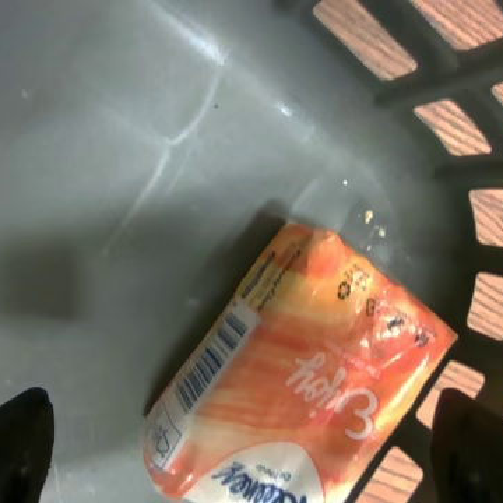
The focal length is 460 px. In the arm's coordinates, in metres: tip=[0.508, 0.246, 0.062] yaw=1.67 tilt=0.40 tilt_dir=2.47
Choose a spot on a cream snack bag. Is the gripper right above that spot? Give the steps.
Cream snack bag: at (284, 403)
Where the gripper would land: (187, 335)
Gap right in the image ≈ 0.021 m
Gap up in the image ≈ -0.011 m
Image right, in the arm's axes = (cos(yaw), sin(yaw)) = (cos(1.67), sin(1.67)) = (-0.099, 0.995)
Image up, in the arm's axes = (-sin(yaw), cos(yaw)) = (-0.995, -0.099)
Move = gap right × image right + gap up × image up = 0.021 × (-0.099, 0.995) + (-0.011) × (-0.995, -0.099) = (0.009, 0.022) m
Goal = tip + move = (0.508, 0.246) + (0.009, 0.022) = (0.517, 0.268) m
Distance to move = √(0.009² + 0.022²) = 0.024 m
Lined up (within 0.02 m)? 0.024 ≥ 0.02, so no
